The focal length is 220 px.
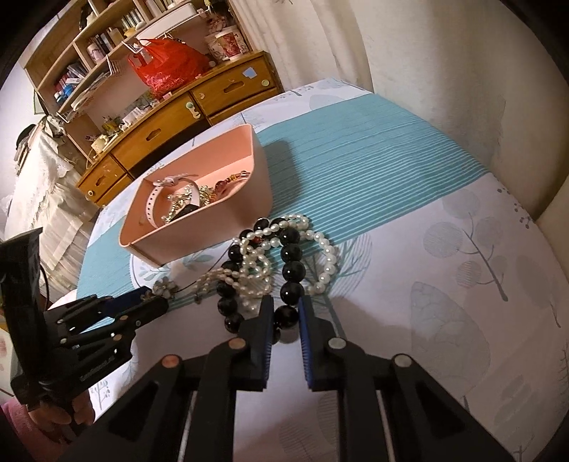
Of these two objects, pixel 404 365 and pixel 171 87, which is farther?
pixel 171 87

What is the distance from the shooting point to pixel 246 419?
0.366 ft

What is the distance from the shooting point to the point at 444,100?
0.533ft

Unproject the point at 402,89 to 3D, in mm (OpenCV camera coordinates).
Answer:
(162, -215, 212)

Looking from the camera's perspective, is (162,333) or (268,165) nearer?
(162,333)

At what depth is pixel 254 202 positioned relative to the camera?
17.7cm

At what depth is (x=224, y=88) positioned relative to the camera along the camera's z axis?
2.326 ft

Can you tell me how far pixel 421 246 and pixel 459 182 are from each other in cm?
8.7

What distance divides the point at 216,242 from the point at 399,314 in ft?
0.544

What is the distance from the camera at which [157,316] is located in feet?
0.554

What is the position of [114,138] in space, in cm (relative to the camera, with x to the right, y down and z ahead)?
(-88.0, -54.6, 75.6)

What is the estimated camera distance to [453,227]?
0.132 metres

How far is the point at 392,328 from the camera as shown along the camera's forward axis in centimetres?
11.7

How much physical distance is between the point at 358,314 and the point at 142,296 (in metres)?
0.195

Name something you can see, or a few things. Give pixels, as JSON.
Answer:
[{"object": "black bead bracelet", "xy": [292, 272]}, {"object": "pearl strand", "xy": [256, 265]}]

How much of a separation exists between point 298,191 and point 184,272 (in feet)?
0.452

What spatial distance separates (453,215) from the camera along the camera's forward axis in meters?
0.137

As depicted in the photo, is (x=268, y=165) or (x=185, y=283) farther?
(x=268, y=165)
